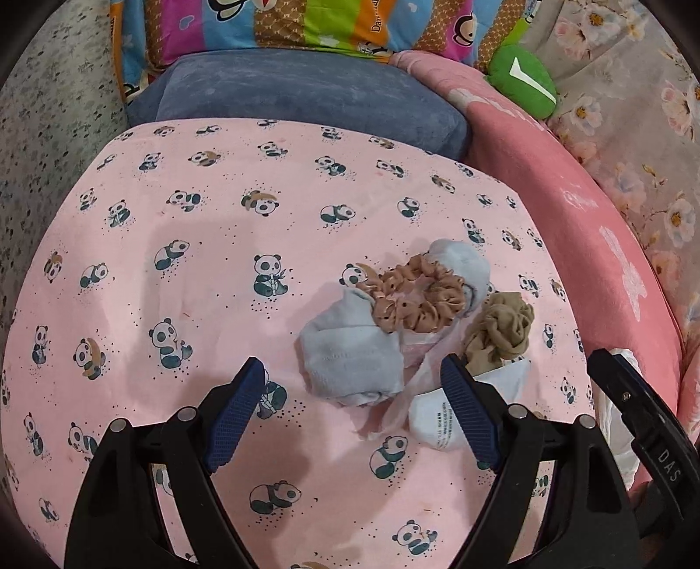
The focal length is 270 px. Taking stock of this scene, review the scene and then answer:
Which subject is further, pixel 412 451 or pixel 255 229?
pixel 255 229

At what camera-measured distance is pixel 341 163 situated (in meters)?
0.279

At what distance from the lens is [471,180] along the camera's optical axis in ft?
1.165

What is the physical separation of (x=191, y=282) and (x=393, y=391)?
0.156 m

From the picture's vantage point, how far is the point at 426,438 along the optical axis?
14.2 centimetres

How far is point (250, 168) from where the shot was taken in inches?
9.61

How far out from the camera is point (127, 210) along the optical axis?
0.185m

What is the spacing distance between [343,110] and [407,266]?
38.6 cm

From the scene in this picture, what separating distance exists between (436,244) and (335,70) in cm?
58.9

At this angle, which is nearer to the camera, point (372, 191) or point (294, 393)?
point (294, 393)

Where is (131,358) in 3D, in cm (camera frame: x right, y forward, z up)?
(-15.1, 13.4, -5.1)

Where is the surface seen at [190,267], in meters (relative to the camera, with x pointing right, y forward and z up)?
(-0.122, 0.178, 0.013)

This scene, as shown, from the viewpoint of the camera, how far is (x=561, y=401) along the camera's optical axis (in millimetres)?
205

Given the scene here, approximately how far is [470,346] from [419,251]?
10.2 cm

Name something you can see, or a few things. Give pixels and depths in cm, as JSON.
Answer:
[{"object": "panda-print sheet", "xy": [184, 228], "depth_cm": 19.3}]

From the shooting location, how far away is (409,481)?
0.144 metres

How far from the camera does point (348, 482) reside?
137 mm

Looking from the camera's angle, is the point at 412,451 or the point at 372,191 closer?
the point at 412,451
